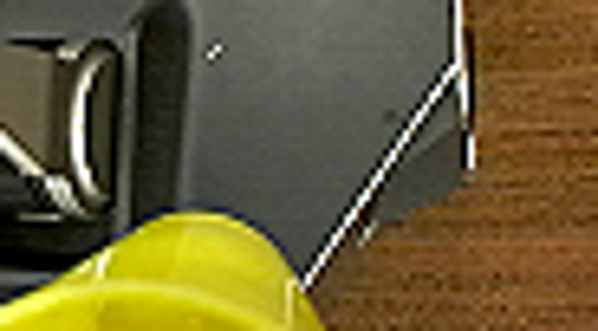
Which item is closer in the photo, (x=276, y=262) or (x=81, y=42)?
(x=276, y=262)

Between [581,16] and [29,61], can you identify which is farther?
[581,16]

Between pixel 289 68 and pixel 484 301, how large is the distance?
15.31 inches

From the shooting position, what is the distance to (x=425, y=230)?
0.66 meters

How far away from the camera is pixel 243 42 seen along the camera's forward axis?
0.43 m

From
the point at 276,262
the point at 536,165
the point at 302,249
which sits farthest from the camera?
the point at 536,165

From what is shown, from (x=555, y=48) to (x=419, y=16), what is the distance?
0.30m

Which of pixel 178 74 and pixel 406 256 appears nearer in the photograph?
pixel 178 74

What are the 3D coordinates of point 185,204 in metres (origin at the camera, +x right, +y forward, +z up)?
(-0.081, 0.413, -0.028)

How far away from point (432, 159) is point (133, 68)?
226mm

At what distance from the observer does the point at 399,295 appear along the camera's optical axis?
2.279 feet

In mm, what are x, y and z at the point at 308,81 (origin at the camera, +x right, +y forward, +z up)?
(6, 422, 61)

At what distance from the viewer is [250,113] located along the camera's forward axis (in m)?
0.42

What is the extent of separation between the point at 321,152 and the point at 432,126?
0.255ft

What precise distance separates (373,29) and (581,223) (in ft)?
1.17

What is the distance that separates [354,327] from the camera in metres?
0.73

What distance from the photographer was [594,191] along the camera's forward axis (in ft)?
2.11

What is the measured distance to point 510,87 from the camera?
62.7cm

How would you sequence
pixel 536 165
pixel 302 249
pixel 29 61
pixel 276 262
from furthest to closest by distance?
pixel 536 165 > pixel 302 249 > pixel 29 61 > pixel 276 262

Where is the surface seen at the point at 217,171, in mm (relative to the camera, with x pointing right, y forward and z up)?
(-58, 417, -5)

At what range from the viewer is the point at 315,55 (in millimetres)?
424

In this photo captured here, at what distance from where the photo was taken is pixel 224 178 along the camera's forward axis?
416 millimetres

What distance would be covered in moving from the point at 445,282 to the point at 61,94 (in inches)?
19.05
